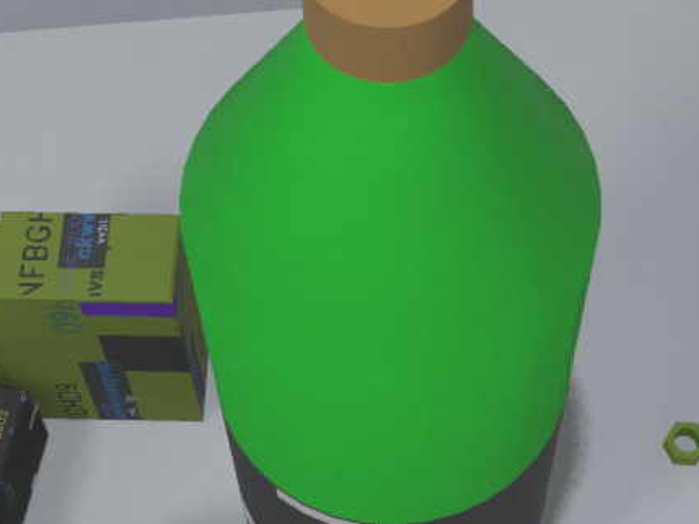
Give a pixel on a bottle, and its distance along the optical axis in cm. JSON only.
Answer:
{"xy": [391, 293], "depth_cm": 32.6}

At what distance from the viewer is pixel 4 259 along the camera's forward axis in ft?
1.699

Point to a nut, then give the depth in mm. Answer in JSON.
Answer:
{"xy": [691, 433], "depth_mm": 578}

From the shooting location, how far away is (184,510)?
574mm

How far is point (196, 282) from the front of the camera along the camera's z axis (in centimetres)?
35.6

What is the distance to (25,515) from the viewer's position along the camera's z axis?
1.881 ft

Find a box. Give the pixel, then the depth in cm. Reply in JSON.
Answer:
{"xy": [70, 310], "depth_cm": 51.8}

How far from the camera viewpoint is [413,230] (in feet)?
1.045

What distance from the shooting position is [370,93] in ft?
0.985

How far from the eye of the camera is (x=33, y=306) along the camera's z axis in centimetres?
51.7

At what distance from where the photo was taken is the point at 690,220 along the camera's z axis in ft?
2.040
